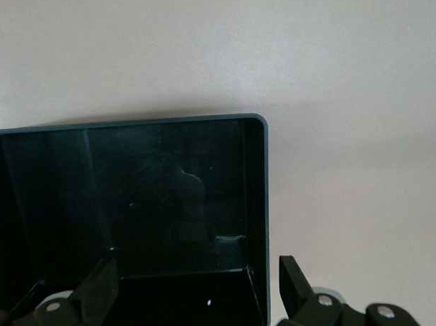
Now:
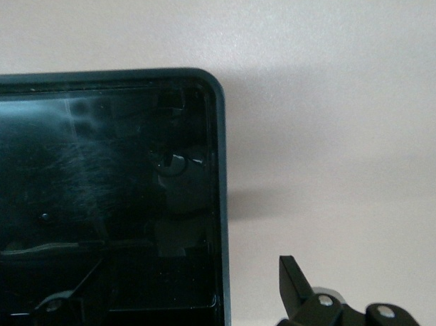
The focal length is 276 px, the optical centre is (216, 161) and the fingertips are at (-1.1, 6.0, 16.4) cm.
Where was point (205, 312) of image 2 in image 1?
[241, 274]
